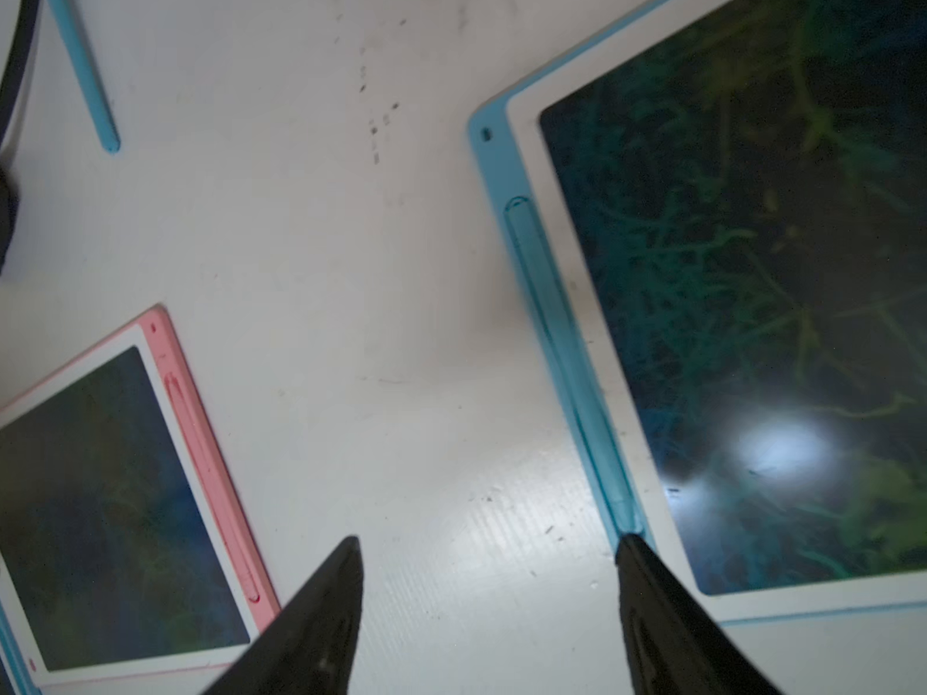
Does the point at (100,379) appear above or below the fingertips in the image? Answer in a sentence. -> In the image, the point at (100,379) is above the fingertips.
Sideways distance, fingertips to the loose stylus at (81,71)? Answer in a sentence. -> The left/right gap between the gripper fingers and the loose stylus at (81,71) measures 216 mm left.
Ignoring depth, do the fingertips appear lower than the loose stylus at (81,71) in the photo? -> Yes.
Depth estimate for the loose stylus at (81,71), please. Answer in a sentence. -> From where the picture was taken, the loose stylus at (81,71) is about 211 mm away.
